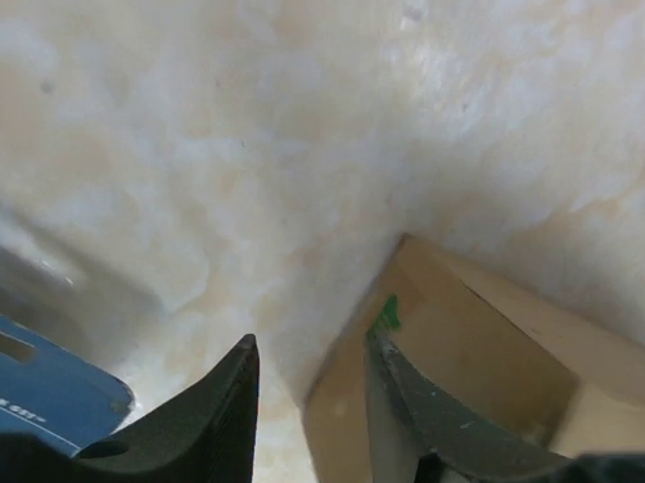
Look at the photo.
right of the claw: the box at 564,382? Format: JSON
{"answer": true}
